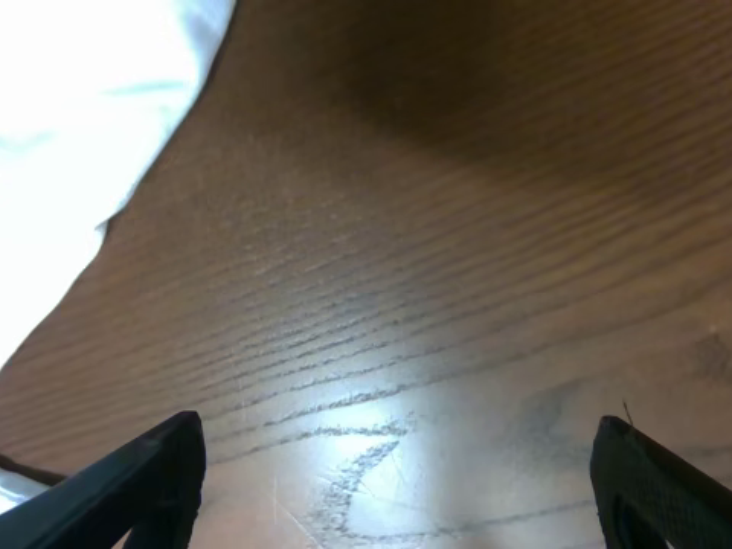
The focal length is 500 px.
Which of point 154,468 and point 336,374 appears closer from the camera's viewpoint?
point 154,468

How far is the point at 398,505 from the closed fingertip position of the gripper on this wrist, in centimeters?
13.0

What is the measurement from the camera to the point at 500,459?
0.656 feet

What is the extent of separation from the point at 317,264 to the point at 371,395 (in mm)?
57

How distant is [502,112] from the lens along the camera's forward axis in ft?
0.57

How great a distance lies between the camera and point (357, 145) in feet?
0.59

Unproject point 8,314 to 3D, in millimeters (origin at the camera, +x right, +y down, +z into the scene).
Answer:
(-142, 16, 205)

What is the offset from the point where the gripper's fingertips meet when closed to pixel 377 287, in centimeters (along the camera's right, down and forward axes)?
(-0.1, -3.0, 9.6)

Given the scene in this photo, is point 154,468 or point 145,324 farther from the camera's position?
point 145,324

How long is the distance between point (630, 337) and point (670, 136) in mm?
76

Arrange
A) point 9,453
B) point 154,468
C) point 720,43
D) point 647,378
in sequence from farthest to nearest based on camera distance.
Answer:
point 9,453 > point 647,378 > point 720,43 > point 154,468

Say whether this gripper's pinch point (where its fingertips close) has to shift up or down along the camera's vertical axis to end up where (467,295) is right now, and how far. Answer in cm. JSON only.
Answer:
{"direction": "up", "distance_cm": 2.7}

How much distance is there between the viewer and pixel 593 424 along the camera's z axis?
0.19 meters

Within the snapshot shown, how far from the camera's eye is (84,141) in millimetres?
189

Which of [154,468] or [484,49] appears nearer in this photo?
[154,468]

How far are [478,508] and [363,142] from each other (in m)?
0.16

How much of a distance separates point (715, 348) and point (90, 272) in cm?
24.6

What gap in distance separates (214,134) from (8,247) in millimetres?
94

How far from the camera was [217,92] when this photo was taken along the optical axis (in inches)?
7.15

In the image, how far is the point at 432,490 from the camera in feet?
0.67

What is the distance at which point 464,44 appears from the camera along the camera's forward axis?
0.17m

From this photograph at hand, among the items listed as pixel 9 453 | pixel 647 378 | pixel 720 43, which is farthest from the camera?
pixel 9 453

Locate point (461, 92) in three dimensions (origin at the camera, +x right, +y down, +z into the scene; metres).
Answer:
(0.034, -0.065, 0.174)

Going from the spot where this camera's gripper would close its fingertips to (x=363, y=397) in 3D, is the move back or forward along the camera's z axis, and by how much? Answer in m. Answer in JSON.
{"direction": "forward", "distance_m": 0.105}

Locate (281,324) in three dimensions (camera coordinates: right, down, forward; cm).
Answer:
(-3.3, 1.9, 19.6)

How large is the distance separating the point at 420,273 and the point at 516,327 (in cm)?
4.3

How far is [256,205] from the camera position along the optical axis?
0.617 feet
